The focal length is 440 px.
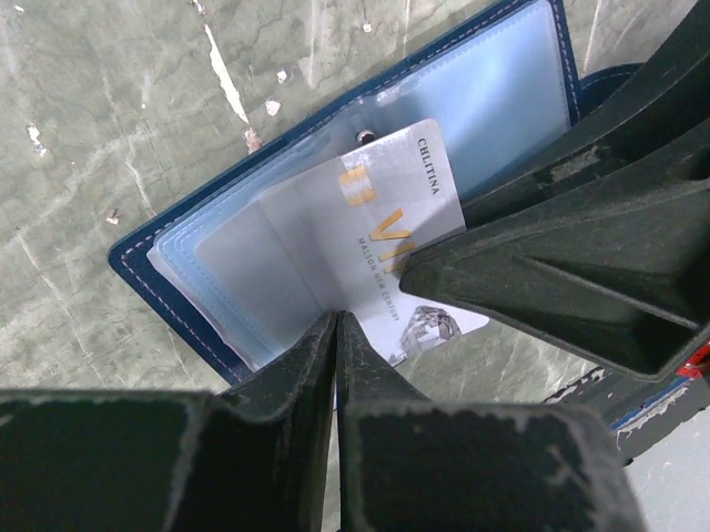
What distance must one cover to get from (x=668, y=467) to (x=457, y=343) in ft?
0.931

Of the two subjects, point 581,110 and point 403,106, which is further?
point 581,110

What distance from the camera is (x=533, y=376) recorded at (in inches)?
8.89

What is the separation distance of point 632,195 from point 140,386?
0.500ft

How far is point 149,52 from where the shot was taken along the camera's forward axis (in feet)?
0.349

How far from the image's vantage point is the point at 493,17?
134 millimetres

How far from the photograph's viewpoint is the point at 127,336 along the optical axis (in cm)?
13.3

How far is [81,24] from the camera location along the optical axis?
0.326 feet

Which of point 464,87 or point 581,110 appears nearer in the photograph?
point 464,87

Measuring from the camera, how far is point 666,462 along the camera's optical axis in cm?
33.7

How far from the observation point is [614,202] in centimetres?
10.3

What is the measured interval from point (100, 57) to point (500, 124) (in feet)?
0.384

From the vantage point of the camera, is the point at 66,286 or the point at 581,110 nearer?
the point at 66,286

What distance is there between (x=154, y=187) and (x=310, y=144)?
0.045 m

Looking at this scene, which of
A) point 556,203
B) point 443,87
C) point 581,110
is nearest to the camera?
point 556,203

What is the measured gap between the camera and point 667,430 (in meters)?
0.312

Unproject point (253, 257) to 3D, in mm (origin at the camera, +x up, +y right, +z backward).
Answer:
(3, -30, -131)

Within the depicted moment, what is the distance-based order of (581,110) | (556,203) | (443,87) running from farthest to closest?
(581,110) → (443,87) → (556,203)

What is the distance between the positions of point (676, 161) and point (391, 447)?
0.101 m

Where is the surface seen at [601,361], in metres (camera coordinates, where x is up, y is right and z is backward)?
(-0.028, 0.073, -0.127)

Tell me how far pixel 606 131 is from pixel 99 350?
16.1 cm

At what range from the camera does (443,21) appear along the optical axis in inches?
5.19

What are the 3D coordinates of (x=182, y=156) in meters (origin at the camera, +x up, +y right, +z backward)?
(0.031, -0.047, -0.119)
